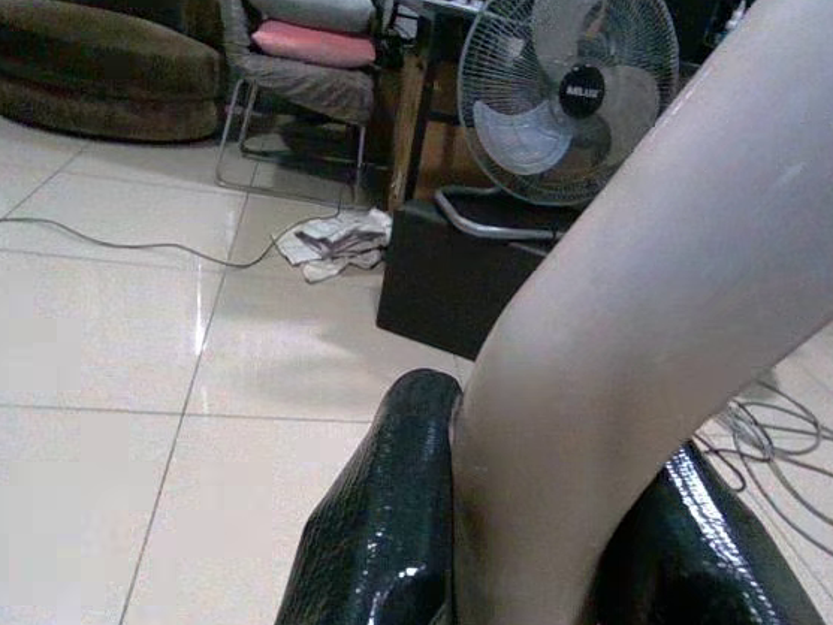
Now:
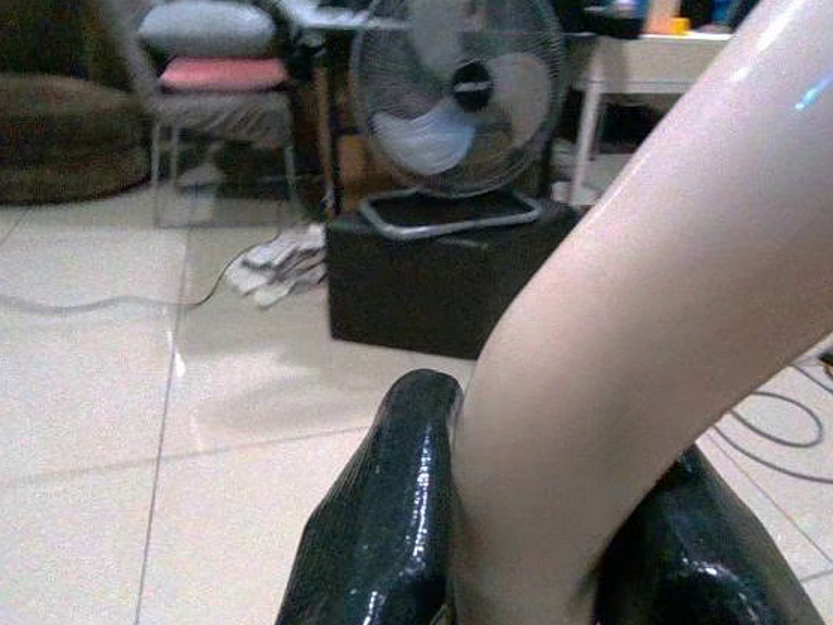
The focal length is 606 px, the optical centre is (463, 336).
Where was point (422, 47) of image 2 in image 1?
[537, 43]
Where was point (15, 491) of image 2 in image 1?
[30, 417]
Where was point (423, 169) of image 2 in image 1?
[512, 168]
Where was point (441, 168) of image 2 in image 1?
[531, 170]
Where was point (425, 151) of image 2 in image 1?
[518, 150]
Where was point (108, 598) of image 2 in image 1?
[106, 550]
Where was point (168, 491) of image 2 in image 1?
[187, 448]
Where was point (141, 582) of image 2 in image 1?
[144, 539]
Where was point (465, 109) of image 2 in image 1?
[568, 115]
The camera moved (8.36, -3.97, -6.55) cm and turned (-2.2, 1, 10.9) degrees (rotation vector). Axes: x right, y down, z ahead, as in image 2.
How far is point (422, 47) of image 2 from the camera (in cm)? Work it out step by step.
Same point in image 1: (537, 43)
Lens distortion: small
Corrected for the turn = (537, 43) rotated by (2.2, -1, -10.9) degrees = (468, 6)
Disparity in x = 468 - 422 = 46 px
Pixels from centre = 468 - 463 = 5 px
Depth = (focal length * move right - pixels from centre * move ahead) / disparity = (606 * 8.36 - 5 * (-6.55)) / 46 = (5066.16 - (-32.75)) / 46 = 5098.91 / 46 = 110.8 cm
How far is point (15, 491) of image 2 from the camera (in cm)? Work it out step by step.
Same point in image 1: (30, 417)
Lens distortion: small
Corrected for the turn = (30, 417) rotated by (2.2, -1, -10.9) degrees = (38, 476)
Disparity in x = 38 - 15 = 23 px
Pixels from centre = 38 - 463 = -425 px
Depth = (focal length * move right - pixels from centre * move ahead) / disparity = (606 * 8.36 - (-425) * (-6.55)) / 23 = (5066.16 - 2783.75) / 23 = 2282.41 / 23 = 99.2 cm
